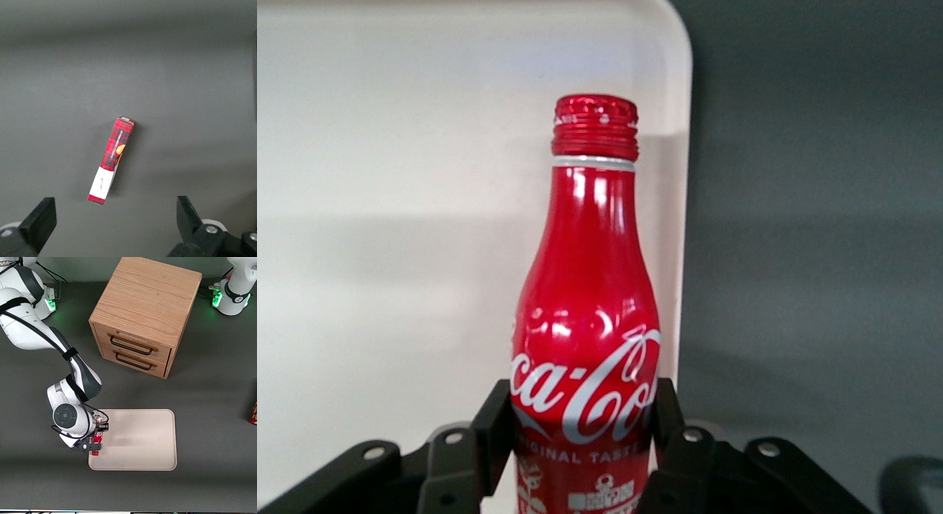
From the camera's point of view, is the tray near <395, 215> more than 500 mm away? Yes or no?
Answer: No.
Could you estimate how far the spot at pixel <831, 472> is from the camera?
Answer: 208 mm.
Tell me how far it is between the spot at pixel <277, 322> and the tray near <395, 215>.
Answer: 89 mm.
